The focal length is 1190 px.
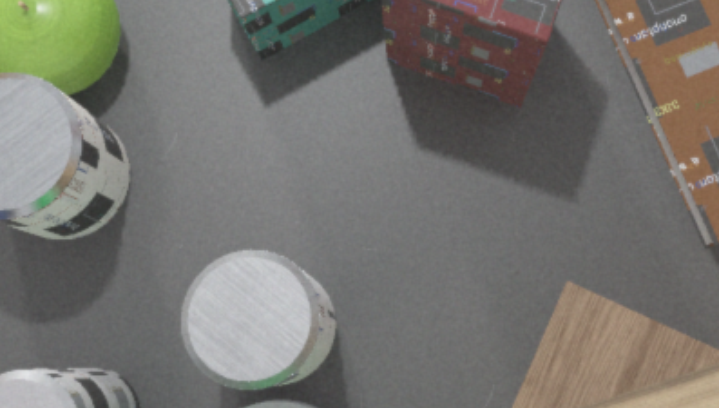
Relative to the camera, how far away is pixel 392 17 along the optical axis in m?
0.614

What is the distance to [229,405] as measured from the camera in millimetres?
692

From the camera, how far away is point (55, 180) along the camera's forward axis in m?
0.601

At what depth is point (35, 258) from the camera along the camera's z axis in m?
0.708

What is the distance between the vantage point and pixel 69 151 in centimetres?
60.3

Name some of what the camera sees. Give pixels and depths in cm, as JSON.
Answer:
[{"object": "can", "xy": [256, 321], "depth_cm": 57.5}]

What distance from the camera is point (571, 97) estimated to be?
0.706m

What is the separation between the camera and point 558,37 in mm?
711
